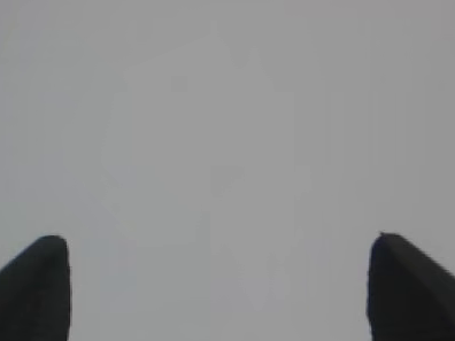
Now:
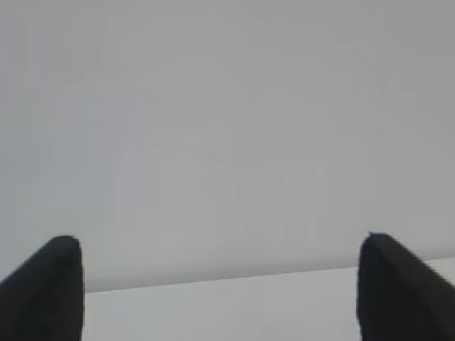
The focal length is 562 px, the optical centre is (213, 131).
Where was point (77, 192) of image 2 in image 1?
out of view
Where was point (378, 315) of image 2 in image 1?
on the gripper
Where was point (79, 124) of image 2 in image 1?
out of view
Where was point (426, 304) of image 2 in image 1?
on the gripper
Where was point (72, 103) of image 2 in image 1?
out of view
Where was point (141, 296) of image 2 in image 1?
out of view
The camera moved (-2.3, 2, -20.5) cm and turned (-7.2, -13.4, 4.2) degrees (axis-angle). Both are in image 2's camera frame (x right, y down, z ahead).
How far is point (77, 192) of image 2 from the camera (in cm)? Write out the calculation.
In image 1: out of view, so can't triangulate
Estimated depth ≈ 53.7 cm
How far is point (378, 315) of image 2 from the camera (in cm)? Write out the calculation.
In image 1: it moves with the camera, so can't triangulate
Estimated depth ≈ 9.9 cm
